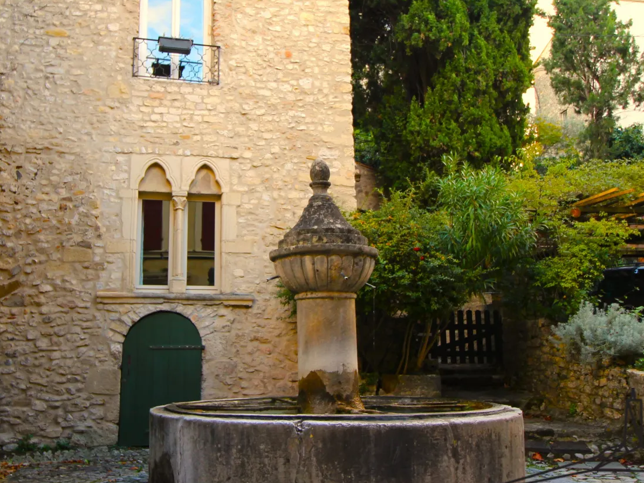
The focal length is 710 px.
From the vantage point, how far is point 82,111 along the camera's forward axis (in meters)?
9.06

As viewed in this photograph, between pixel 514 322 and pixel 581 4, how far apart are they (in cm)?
1150

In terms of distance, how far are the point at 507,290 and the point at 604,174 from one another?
2259mm

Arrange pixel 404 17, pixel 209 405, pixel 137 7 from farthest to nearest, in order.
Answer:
1. pixel 404 17
2. pixel 137 7
3. pixel 209 405

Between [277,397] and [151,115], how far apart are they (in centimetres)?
443

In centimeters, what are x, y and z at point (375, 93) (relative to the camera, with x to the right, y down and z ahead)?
(99, -281, 1348)

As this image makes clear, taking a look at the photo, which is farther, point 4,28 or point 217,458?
point 4,28

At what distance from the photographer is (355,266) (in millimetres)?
5342

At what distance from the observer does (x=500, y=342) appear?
38.9 feet

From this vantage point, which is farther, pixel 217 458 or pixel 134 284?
pixel 134 284

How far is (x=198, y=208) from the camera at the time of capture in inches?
374

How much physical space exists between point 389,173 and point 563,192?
2975mm

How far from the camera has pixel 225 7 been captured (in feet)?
32.7

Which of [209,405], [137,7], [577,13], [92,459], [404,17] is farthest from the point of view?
[577,13]

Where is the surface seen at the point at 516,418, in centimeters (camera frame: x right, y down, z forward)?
(126, 116, 492)

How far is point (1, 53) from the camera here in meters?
8.90

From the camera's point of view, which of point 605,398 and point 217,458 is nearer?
point 217,458

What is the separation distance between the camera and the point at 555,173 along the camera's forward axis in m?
10.8

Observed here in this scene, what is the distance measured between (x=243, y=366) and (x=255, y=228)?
1809mm

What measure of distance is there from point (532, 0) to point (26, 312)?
10113 mm

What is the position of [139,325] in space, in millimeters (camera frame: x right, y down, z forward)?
(-2299, 1049, 8839)

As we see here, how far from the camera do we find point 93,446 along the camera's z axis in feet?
27.8

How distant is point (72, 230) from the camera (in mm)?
8801
